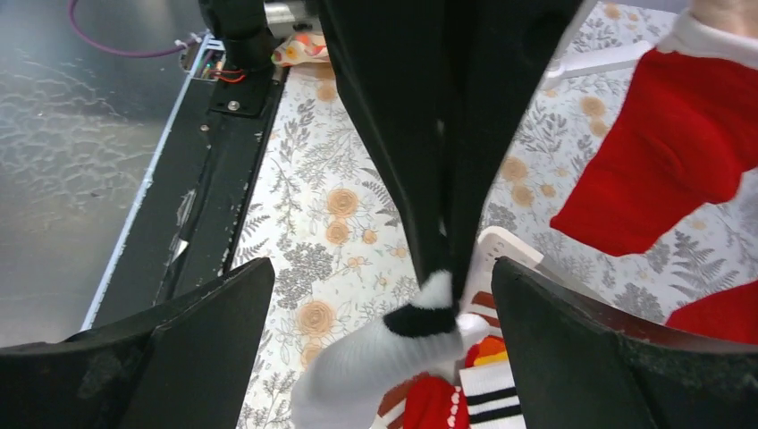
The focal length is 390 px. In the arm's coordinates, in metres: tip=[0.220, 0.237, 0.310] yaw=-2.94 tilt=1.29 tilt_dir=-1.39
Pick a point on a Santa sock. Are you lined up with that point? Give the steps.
Santa sock: pixel (419, 337)
Spot straight below the gripper: (380, 266)
Offset right in the picture ≈ 0.009 m
Offset up in the picture ≈ -0.029 m
Picture right, in the arm's axes = (cos(yaw), sin(yaw)) = (cos(-2.94), sin(-2.94)) = (-0.980, -0.200)
Picture up, in the arm's axes = (-sin(yaw), cos(yaw)) = (0.200, -0.980)
Move = offset right × picture right + offset up × picture up = 0.009 × (-0.980, -0.200) + (-0.029) × (0.200, -0.980) = (-0.015, 0.027) m
Target = tip + move = (0.220, 0.237) + (-0.015, 0.027) = (0.205, 0.264) m
Length of the move = √((-0.015)² + 0.027²) = 0.031 m
Lined up (within 0.02 m)? 0.031 ≥ 0.02, so no
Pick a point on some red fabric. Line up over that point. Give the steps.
Red fabric: pixel (430, 406)
Spot straight below the gripper: (380, 266)
Offset right in the picture ≈ 0.069 m
Offset up in the picture ≈ -0.060 m
Picture right, in the arm's axes = (cos(yaw), sin(yaw)) = (cos(-2.94), sin(-2.94)) = (-0.980, -0.200)
Picture up, in the arm's axes = (-sin(yaw), cos(yaw)) = (0.200, -0.980)
Move = offset right × picture right + offset up × picture up = 0.069 × (-0.980, -0.200) + (-0.060) × (0.200, -0.980) = (-0.080, 0.045) m
Target = tip + move = (0.220, 0.237) + (-0.080, 0.045) = (0.140, 0.282) m
Length of the move = √((-0.080)² + 0.045²) = 0.092 m
Lined up before the move (within 0.02 m)? 0.092 ≥ 0.02, so no
